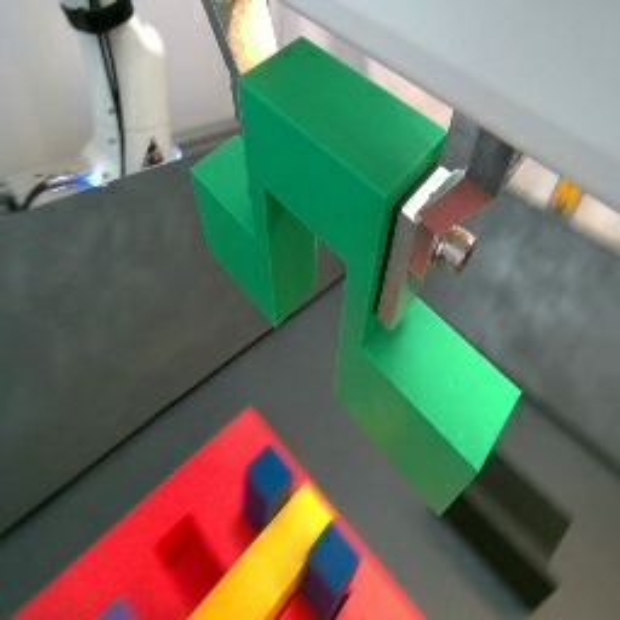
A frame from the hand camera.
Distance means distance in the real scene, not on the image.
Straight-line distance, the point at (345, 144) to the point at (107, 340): 15.0 in.
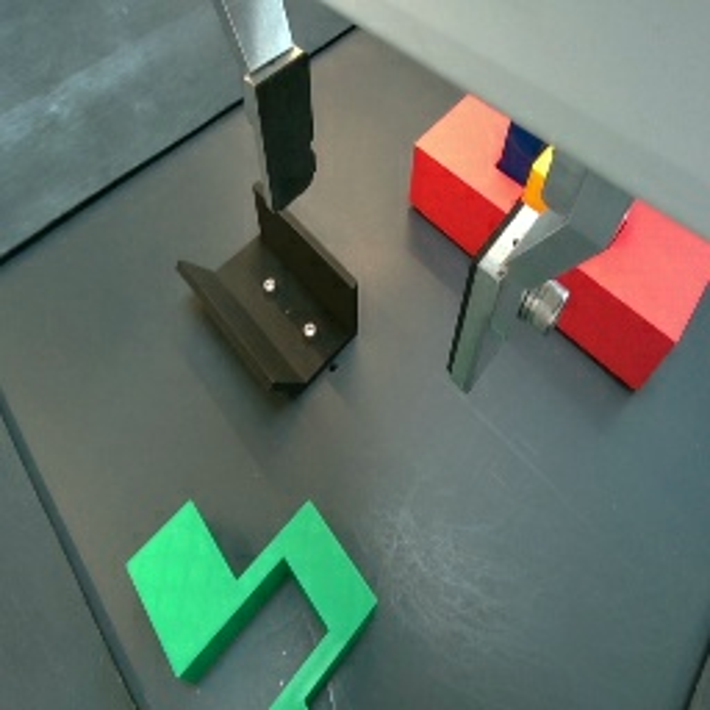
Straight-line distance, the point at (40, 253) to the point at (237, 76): 9.8 in.
